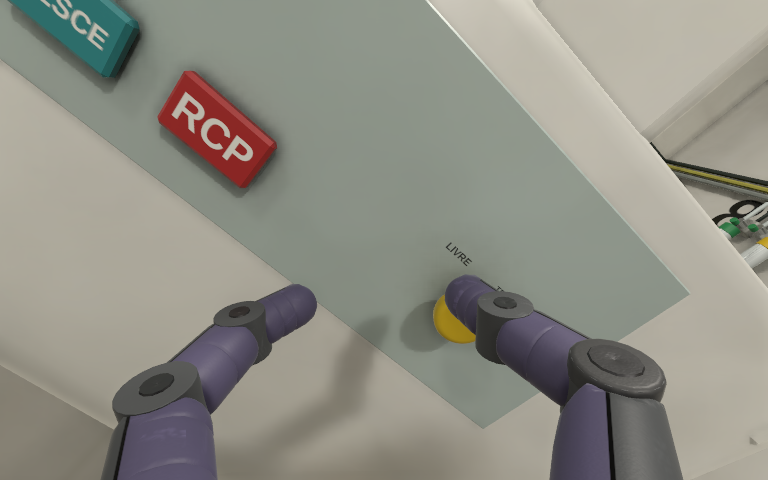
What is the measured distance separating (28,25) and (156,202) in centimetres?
9.1

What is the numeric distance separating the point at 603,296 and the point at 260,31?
21.9 centimetres

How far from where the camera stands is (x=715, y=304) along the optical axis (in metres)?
0.188

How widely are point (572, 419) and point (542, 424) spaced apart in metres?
0.196

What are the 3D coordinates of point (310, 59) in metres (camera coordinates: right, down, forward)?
(-0.033, -0.081, 0.152)

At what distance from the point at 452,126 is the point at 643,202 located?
104 mm

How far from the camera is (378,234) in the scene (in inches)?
7.17

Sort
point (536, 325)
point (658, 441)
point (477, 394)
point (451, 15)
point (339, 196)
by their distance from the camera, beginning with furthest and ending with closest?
point (477, 394), point (339, 196), point (451, 15), point (536, 325), point (658, 441)

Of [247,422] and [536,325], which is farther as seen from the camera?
[247,422]

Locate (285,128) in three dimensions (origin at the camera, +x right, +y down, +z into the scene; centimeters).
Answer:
(-4.8, -5.4, 16.4)

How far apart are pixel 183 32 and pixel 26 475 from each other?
77.5 cm

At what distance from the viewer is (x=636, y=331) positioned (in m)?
0.198

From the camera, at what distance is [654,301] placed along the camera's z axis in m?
0.188

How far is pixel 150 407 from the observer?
7.5cm

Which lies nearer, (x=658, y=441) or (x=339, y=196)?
(x=658, y=441)

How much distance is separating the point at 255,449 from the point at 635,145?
309 mm

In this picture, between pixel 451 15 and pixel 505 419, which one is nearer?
pixel 451 15

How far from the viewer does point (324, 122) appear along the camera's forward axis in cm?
16.2

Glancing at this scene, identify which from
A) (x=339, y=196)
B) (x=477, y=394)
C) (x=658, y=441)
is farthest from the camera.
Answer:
(x=477, y=394)

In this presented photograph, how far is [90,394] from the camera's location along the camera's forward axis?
9.52 inches

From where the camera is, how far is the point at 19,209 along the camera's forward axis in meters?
0.190

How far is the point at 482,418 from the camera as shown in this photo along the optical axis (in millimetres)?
228

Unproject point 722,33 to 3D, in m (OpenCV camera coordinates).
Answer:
(0.143, -0.087, 0.143)
